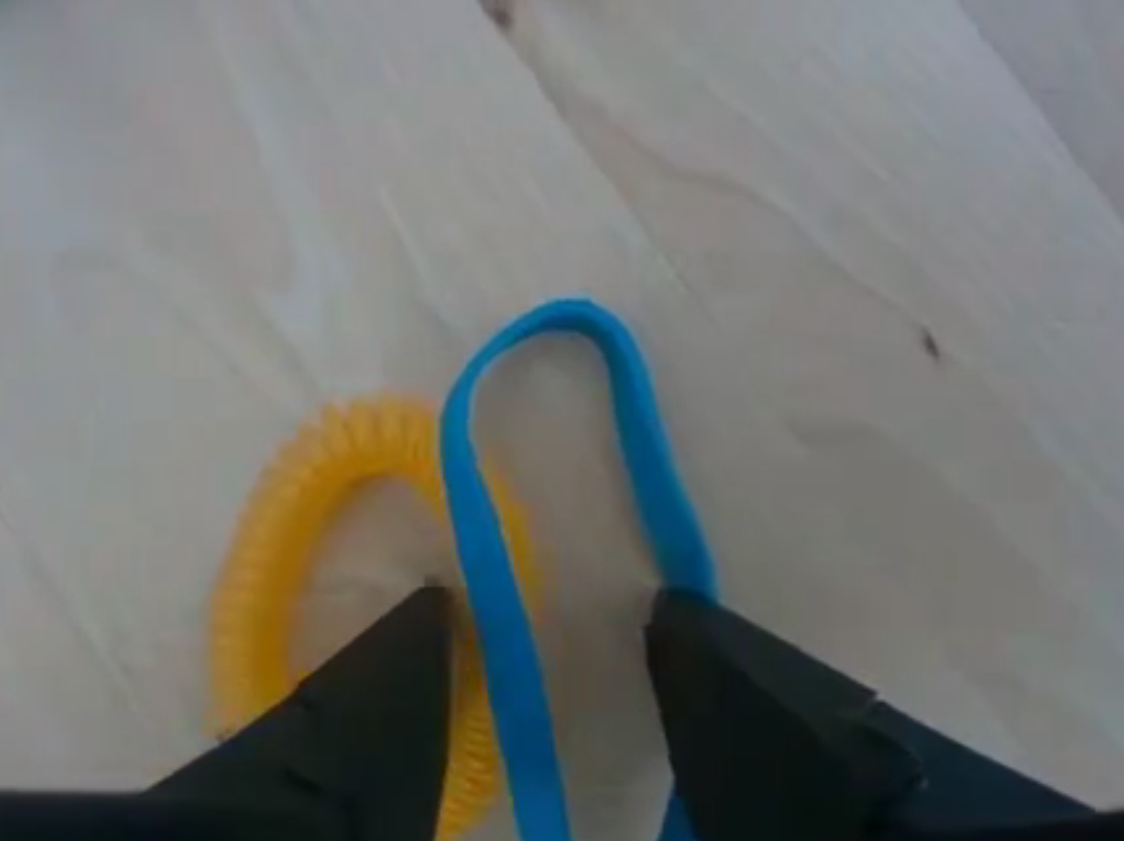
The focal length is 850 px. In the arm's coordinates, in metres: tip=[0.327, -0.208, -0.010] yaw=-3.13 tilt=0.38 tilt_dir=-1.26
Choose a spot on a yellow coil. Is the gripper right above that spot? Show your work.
Yellow coil: at (370, 441)
Where the gripper would land: (553, 627)
Error right in the image ≈ -0.022 m
Error up in the image ≈ 0.023 m
Image right, in the arm's axes = (cos(yaw), sin(yaw)) = (cos(-3.13), sin(-3.13)) = (-1.000, -0.012)
Image up, in the arm's axes = (-sin(yaw), cos(yaw)) = (0.012, -1.000)
Move = error right × image right + error up × image up = -0.022 × (-1.000, -0.012) + 0.023 × (0.012, -1.000) = (0.022, -0.023) m
Target = tip + move = (0.327, -0.208) + (0.022, -0.023) = (0.349, -0.231) m
Distance to move = √(0.022² + (-0.023)²) = 0.032 m
Lined up (within 0.02 m)? 0.032 ≥ 0.02, so no
